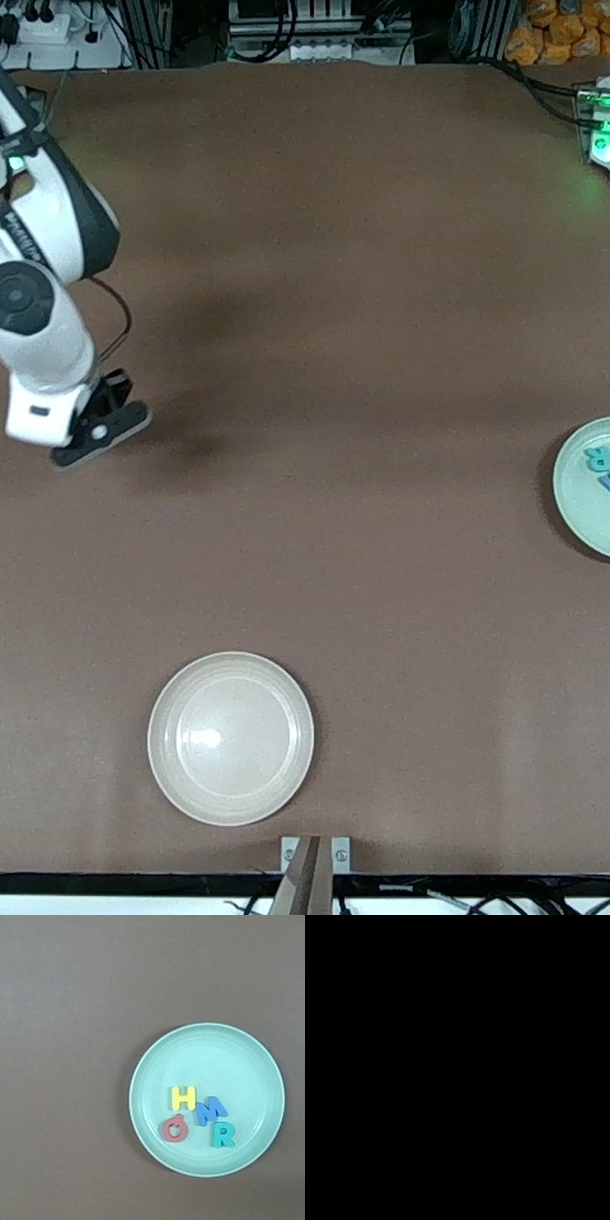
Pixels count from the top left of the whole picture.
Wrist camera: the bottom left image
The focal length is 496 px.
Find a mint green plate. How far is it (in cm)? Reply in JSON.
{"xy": [225, 1058], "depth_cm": 65.1}
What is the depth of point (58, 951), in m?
0.648
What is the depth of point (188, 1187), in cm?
66.8
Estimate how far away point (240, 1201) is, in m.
0.669
